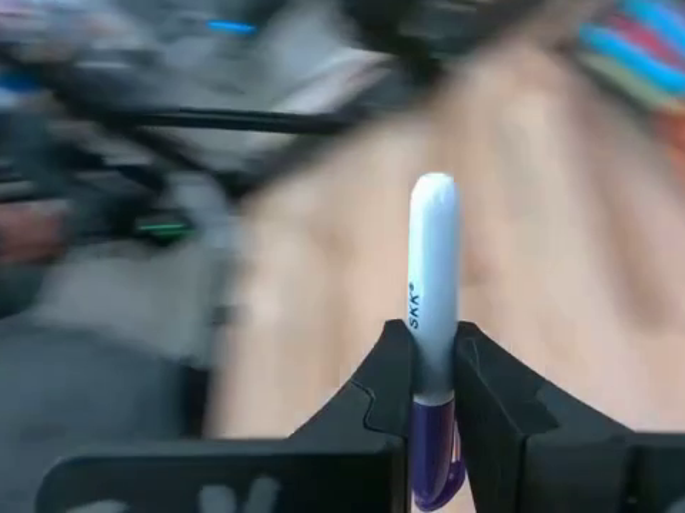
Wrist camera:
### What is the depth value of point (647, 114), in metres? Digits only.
0.350

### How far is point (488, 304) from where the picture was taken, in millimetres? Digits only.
401

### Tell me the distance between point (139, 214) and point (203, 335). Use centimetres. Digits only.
26.3

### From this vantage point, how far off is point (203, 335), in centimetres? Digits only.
72.8

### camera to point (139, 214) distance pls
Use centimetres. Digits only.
83.7

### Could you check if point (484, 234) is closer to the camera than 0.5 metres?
Yes.

